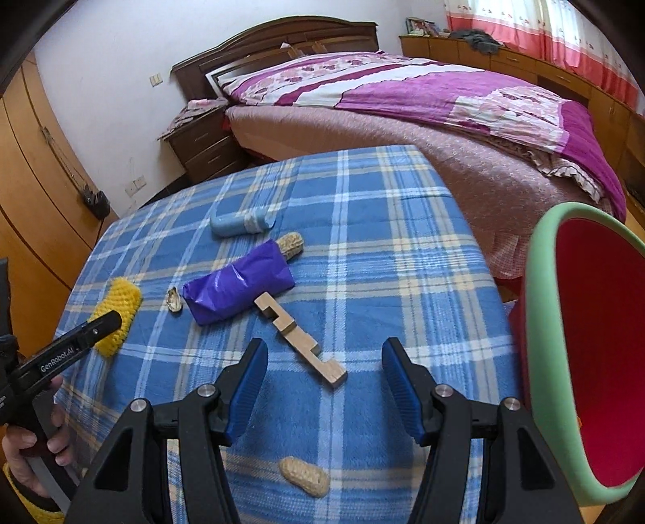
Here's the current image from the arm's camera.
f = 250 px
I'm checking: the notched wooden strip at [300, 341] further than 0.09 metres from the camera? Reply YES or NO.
YES
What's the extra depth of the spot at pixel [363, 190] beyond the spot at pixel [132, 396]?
0.084 metres
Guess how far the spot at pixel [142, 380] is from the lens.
0.147 metres
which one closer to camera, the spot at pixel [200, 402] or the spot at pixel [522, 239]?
The spot at pixel [200, 402]
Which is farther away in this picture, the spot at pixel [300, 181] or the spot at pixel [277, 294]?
The spot at pixel [300, 181]
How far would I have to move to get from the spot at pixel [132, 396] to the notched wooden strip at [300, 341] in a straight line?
0.156 metres
